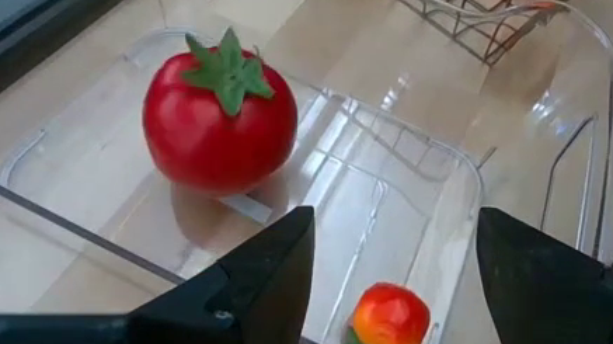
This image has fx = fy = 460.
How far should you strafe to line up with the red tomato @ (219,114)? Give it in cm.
6.7 centimeters left
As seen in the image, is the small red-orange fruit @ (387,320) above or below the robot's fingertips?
below
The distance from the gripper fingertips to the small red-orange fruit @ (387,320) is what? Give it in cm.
9.1 centimeters
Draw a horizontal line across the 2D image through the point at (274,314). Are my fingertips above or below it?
above
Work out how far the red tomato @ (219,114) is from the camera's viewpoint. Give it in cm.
18.4 centimeters
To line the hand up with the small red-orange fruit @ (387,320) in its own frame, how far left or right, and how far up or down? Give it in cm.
0.2 centimeters right, then 7.4 centimeters down
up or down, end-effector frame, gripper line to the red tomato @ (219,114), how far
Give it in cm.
0.5 centimeters up
